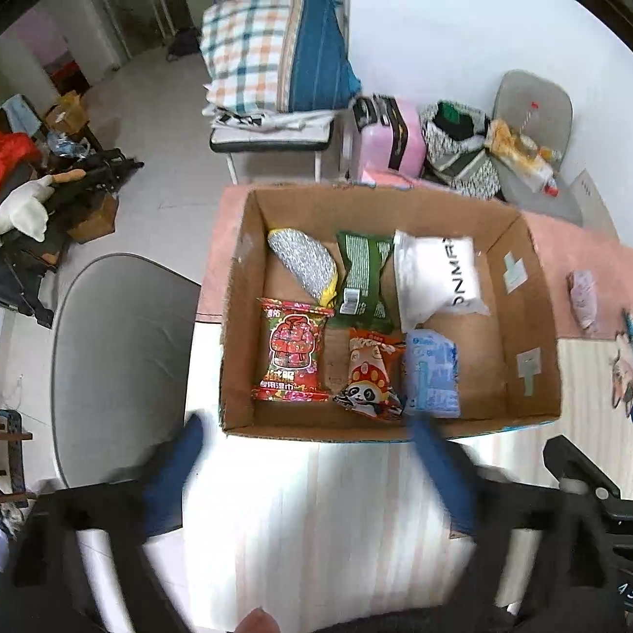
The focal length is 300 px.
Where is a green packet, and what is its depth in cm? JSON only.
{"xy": [360, 306], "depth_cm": 33.3}
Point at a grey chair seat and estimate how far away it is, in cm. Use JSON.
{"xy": [125, 322], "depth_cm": 33.6}
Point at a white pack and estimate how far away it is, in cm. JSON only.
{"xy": [436, 275], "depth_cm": 31.4}
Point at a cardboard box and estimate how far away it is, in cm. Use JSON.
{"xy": [101, 220], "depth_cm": 123.0}
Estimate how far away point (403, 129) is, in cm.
77.0
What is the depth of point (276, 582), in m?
0.282
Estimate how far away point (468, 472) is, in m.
0.079
